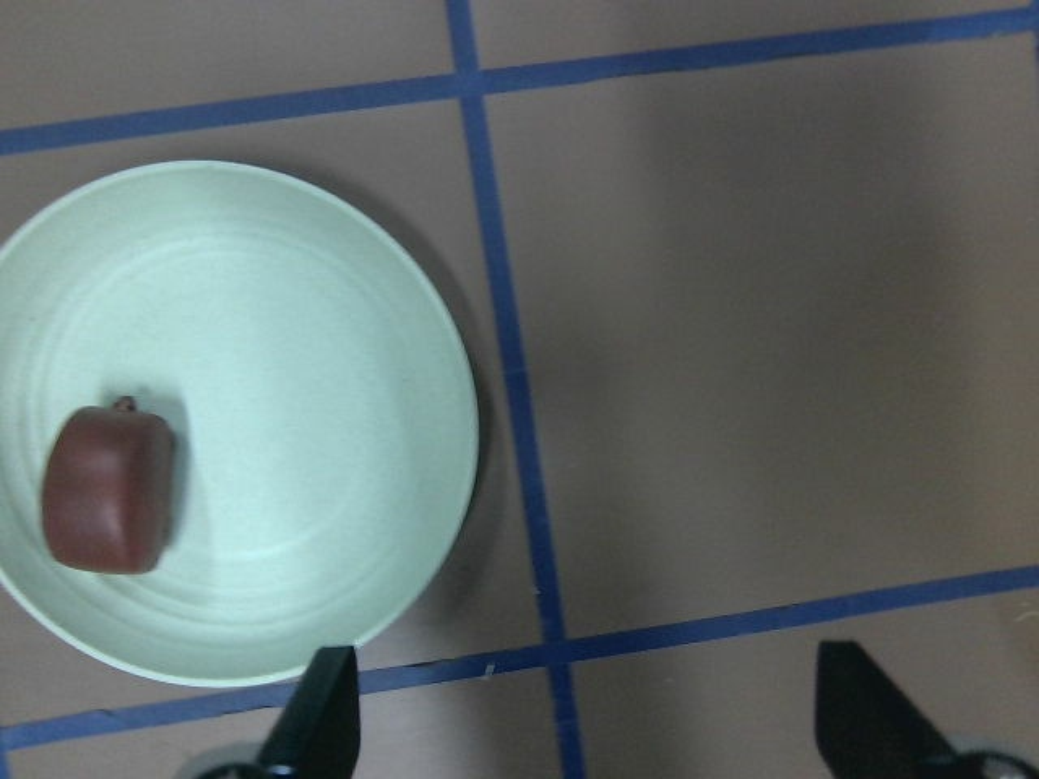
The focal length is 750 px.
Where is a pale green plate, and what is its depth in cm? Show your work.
Pixel: (221, 292)
Edge pixels: (238, 164), (238, 684)
Size in pixels = 684 - 164 = 520 px
Actual size ~ 19.9 cm
Distance = focal length * actual size / size in pixels = 750 * 19.9 / 520 = 28.7 cm
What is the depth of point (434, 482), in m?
0.301
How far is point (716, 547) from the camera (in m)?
0.323
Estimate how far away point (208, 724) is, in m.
0.318
